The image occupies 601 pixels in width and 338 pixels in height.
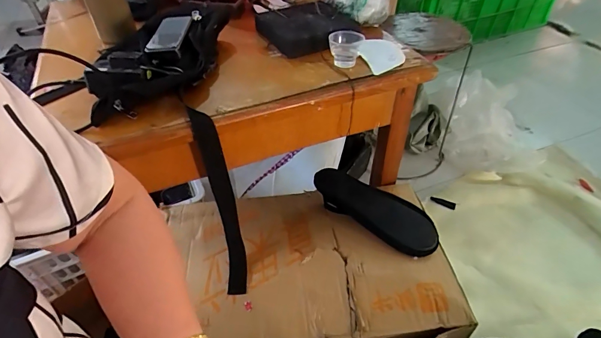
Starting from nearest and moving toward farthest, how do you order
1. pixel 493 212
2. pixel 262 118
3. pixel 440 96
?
1. pixel 262 118
2. pixel 493 212
3. pixel 440 96

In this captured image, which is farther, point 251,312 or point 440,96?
point 440,96

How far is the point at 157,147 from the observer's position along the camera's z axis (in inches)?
18.23

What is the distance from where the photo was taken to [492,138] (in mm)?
1168

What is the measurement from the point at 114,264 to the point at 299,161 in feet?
2.553

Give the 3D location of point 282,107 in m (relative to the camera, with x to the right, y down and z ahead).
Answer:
(-0.026, -0.089, 0.512)

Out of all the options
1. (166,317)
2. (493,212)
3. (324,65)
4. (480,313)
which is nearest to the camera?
(166,317)

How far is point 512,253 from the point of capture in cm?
96.1

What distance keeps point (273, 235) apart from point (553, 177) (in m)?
0.967

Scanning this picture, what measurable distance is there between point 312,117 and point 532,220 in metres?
0.851

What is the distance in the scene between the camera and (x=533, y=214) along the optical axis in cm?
104.6

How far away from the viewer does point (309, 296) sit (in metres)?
0.588

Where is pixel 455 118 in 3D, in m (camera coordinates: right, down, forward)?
(0.512, -0.165, 1.165)

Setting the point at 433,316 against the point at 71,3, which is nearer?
the point at 433,316

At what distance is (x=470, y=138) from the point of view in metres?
1.184

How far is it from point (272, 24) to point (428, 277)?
1.692 feet

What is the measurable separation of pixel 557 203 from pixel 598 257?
0.175 metres

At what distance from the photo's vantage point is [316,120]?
557mm

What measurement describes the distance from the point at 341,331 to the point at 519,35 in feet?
6.745

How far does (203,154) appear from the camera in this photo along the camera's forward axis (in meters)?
0.515

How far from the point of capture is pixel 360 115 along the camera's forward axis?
589 mm

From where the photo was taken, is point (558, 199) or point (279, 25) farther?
point (558, 199)

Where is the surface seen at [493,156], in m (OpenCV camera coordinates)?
(0.653, -0.042, 1.193)
